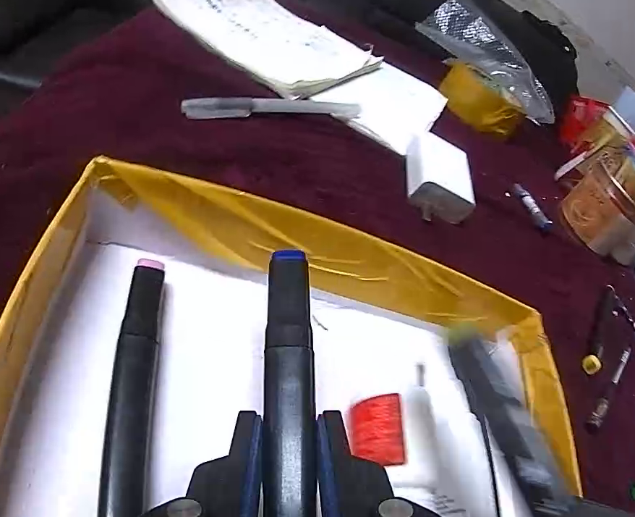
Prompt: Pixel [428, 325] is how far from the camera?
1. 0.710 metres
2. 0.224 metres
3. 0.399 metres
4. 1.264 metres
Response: 2

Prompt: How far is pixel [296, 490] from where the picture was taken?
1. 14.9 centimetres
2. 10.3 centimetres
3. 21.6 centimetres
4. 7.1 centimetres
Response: 2

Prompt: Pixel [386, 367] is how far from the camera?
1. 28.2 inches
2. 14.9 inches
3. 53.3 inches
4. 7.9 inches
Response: 4

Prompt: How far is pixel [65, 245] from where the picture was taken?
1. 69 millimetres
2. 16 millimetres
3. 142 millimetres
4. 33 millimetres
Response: 3

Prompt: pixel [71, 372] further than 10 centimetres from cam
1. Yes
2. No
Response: 1

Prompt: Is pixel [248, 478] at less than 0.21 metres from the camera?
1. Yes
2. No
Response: 1

